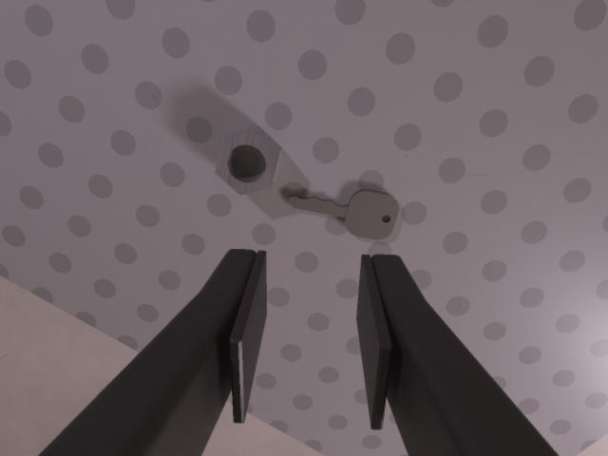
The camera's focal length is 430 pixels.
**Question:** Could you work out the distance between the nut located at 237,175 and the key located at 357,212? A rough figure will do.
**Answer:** 2 inches

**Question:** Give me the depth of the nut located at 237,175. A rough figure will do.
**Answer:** 8 inches

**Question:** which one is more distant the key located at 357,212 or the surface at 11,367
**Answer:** The surface at 11,367

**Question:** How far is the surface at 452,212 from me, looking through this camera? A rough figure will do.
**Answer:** 8 inches

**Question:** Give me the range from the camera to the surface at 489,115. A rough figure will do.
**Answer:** 7 inches

